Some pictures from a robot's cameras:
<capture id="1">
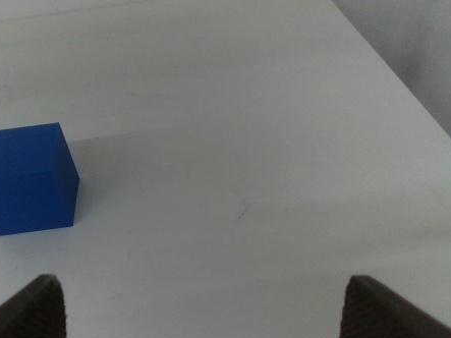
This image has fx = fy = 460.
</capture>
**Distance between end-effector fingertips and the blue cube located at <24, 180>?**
19 centimeters

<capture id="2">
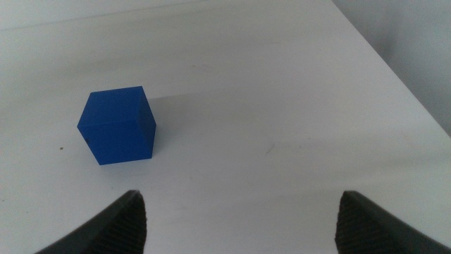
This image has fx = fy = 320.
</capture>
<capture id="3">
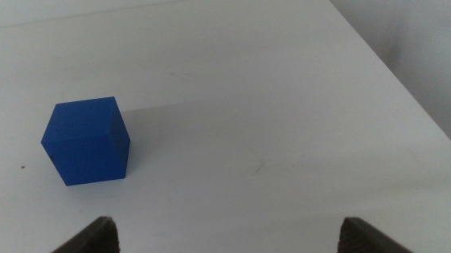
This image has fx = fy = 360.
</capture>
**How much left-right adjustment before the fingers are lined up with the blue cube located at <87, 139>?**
10 centimeters to the left

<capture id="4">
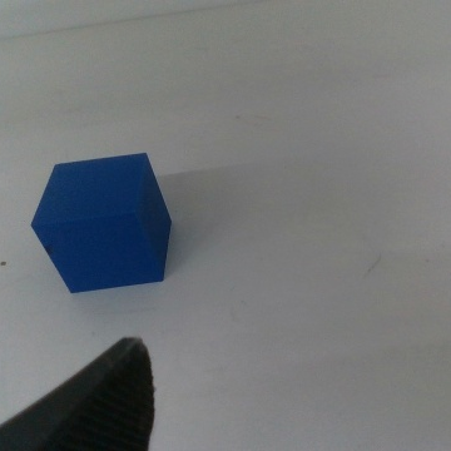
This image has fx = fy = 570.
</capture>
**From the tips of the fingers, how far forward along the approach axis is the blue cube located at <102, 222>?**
16 centimeters

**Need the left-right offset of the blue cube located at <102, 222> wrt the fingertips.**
10 centimeters to the left

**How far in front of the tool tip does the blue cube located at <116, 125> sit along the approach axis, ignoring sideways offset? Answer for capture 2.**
16 centimeters

